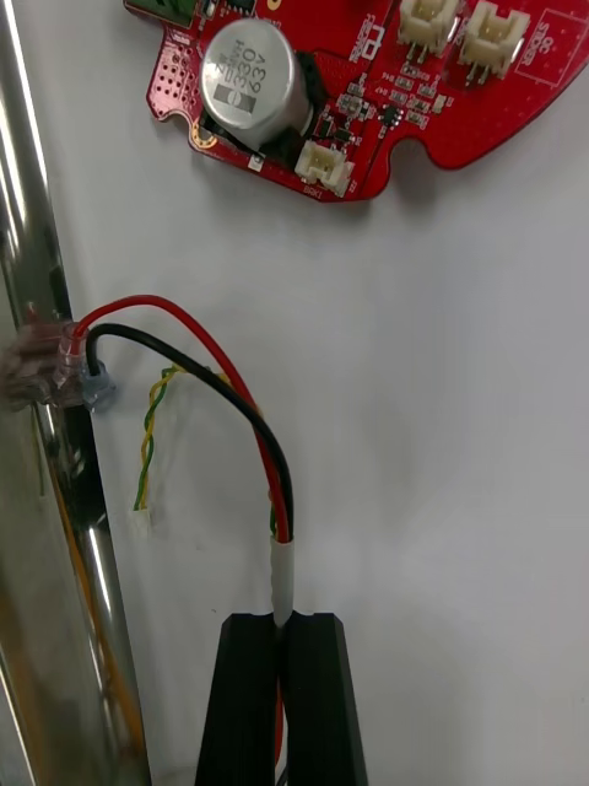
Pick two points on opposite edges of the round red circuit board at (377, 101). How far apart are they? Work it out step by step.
True size ≈ 7.3 cm
Edge pixels: (147, 101), (552, 101)
Size in pixels = 552 - 147 = 405 px
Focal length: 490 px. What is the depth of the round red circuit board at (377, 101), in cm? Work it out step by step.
Depth = focal length × true size / size in pixels = 490 × 7.3 / 405 = 8.8 cm
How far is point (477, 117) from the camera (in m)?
0.080
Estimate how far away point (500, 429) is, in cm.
10.7
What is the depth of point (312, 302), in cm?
10.6
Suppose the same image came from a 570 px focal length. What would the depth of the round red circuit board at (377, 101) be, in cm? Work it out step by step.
Depth = focal length × true size / size in pixels = 570 × 7.3 / 405 = 10.3 cm
